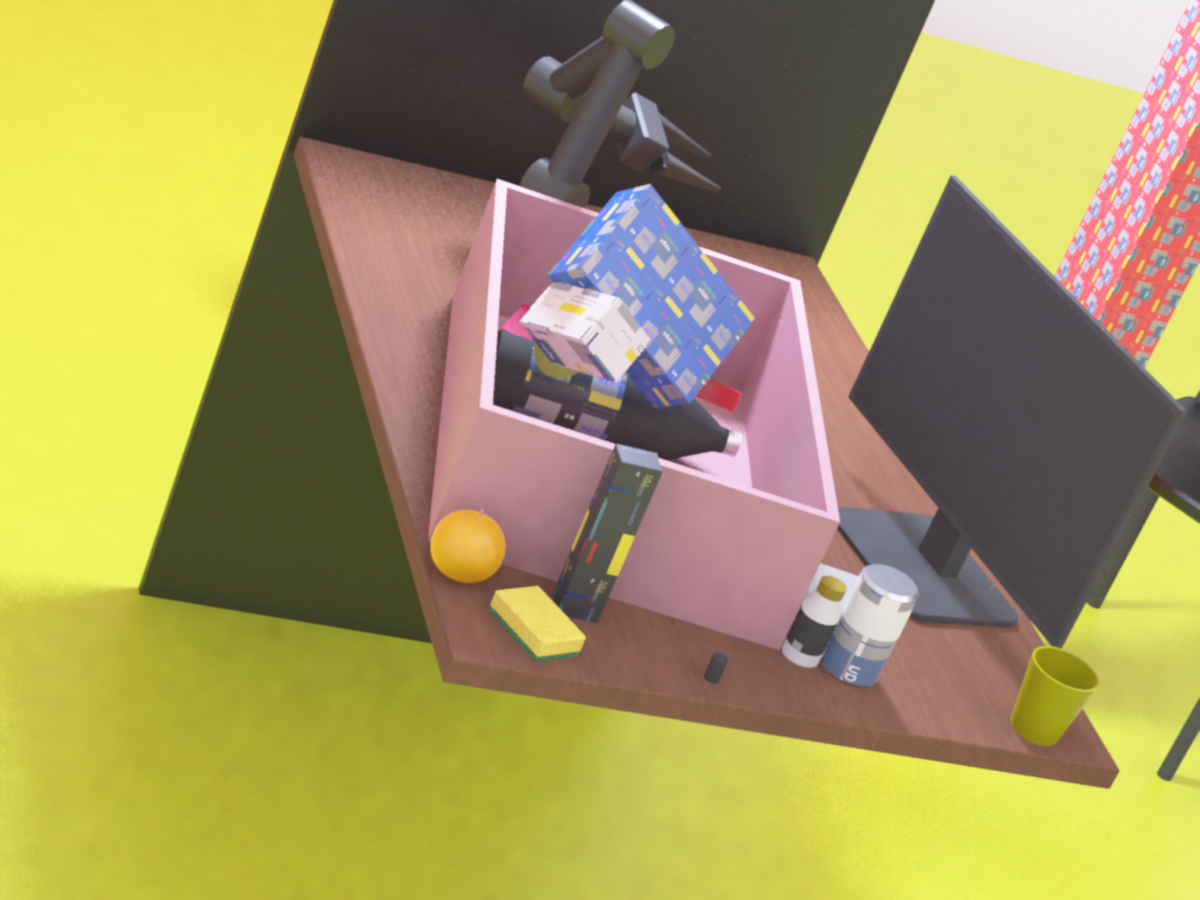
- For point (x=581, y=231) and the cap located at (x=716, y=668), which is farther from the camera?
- The farther one is point (x=581, y=231).
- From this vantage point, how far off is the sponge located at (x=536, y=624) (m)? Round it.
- That's 2.7 m.
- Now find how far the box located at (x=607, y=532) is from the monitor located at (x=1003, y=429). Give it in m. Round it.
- approx 0.6 m
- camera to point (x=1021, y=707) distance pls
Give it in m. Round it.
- The depth is 2.9 m.
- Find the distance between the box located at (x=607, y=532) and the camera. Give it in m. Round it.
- 2.7 m, roughly.
